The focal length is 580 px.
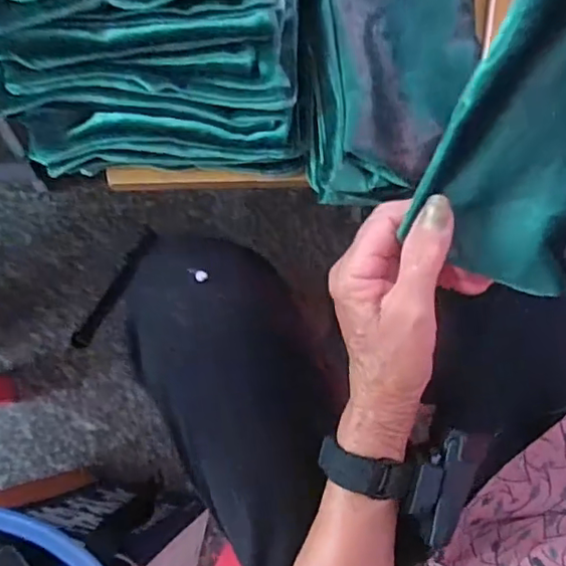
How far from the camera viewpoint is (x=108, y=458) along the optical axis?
86.7 cm

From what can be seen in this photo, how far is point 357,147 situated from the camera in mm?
363

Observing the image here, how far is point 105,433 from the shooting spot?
87.7 centimetres

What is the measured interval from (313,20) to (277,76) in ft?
0.17

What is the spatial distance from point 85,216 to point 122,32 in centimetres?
59.2

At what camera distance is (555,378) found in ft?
1.60

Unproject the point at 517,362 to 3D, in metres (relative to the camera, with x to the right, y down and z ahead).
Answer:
(0.219, 0.075, 0.509)

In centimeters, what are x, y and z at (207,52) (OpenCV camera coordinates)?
(-3.8, -12.8, 38.4)

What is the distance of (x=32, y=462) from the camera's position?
2.855 ft

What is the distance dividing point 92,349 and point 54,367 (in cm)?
5.5

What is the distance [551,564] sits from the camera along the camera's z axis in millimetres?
350

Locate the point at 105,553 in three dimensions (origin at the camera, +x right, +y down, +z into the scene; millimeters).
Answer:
(-158, 251, 533)

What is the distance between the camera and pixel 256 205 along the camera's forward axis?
2.973 ft

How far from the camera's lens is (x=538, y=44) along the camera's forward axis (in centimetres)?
30.4

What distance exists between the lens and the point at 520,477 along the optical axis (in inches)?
16.64
